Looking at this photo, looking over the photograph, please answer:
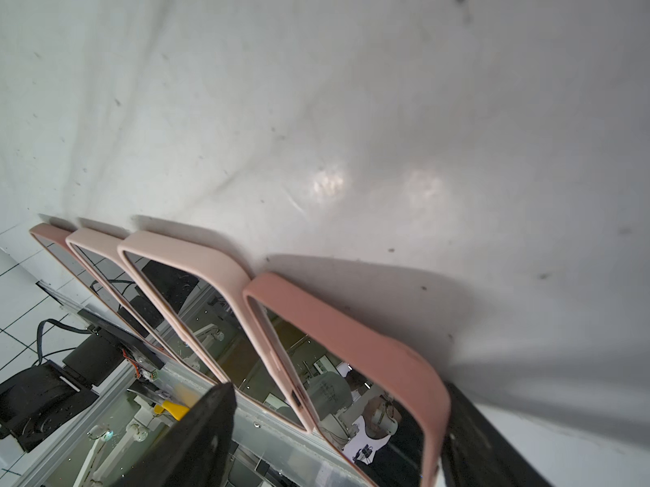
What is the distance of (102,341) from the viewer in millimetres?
441

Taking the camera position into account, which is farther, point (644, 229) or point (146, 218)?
point (146, 218)

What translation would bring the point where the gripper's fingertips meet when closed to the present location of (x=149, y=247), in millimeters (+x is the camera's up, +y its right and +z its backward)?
(49, -76, -20)

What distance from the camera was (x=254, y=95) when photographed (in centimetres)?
5.6

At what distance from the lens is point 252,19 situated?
47 millimetres

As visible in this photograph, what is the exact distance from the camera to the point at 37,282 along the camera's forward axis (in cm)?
61.2

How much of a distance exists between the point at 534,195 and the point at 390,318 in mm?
50

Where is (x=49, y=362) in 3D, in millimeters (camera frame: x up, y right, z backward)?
(-165, -406, -417)

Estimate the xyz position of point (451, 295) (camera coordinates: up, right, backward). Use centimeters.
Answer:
(-1.2, 3.1, -6.5)

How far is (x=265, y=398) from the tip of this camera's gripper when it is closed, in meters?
0.107

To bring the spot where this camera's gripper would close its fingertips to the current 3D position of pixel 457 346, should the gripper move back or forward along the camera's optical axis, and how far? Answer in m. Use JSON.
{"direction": "back", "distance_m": 0.019}

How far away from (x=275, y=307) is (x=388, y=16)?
74 millimetres

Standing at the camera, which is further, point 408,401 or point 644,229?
point 408,401

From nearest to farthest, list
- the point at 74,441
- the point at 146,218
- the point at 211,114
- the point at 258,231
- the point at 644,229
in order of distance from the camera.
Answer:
the point at 644,229 → the point at 211,114 → the point at 258,231 → the point at 146,218 → the point at 74,441

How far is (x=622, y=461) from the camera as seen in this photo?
0.235 ft

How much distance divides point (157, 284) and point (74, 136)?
0.067m

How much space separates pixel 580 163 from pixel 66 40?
115 mm

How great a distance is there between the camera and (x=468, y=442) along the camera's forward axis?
7.4 centimetres

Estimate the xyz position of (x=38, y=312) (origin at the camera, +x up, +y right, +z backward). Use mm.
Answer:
(-141, -623, -617)

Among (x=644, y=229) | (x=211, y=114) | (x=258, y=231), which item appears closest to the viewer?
(x=644, y=229)

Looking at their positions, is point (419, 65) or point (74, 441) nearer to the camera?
point (419, 65)

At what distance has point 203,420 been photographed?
0.249ft

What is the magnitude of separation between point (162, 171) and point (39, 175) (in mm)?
121

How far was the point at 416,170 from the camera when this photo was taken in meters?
0.050

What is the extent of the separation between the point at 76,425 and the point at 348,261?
3.110 ft

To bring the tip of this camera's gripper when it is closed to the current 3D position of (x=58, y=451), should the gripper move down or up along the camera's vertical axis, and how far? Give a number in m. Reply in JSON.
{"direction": "down", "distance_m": 0.400}

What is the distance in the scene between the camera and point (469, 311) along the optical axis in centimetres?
6.6
